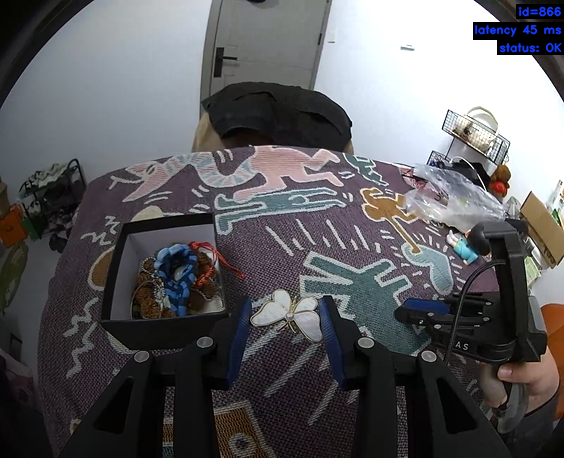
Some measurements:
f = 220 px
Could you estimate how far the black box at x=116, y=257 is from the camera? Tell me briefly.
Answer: Somewhere near 159 millimeters.
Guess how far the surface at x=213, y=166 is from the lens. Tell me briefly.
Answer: That's 384 millimeters.
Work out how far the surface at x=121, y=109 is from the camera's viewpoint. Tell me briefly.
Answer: Around 944 millimeters.
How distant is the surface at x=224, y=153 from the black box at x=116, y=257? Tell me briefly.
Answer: About 302 millimeters apart.
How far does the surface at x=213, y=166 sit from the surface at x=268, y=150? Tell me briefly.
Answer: About 116 millimeters.
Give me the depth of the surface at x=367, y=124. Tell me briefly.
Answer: 1081 millimeters, roughly.
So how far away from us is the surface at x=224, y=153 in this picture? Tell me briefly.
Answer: It's roughly 389 millimeters from the lens.
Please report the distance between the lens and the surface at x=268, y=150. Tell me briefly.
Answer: I'd estimate 413 millimeters.
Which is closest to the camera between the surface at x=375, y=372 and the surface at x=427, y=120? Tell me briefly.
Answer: That's the surface at x=375, y=372.
